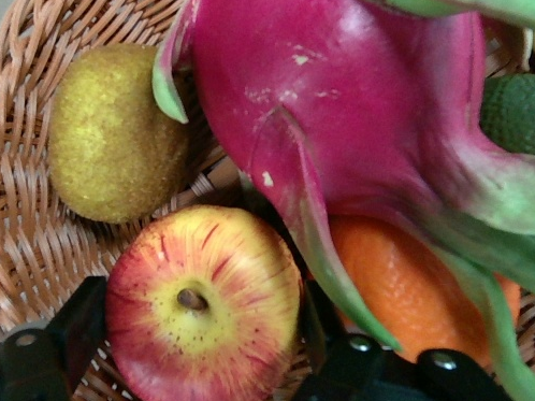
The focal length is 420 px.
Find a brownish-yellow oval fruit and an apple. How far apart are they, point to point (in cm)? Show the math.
Brownish-yellow oval fruit: pixel (115, 132), depth ≈ 14.1 cm
Apple: pixel (201, 303), depth ≈ 13.7 cm
Gap across the image ≈ 6.4 cm
Depth gap = 14.1 - 13.7 = 0.4 cm
Distance = √(gap across the image² + depth gap²) = √(6.4² + 0.4²) = 6.4 cm
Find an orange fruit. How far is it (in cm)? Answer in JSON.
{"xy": [410, 283], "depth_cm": 13.2}
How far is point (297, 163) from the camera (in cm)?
11.4
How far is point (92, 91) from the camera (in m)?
0.14
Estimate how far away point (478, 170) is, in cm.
10.7
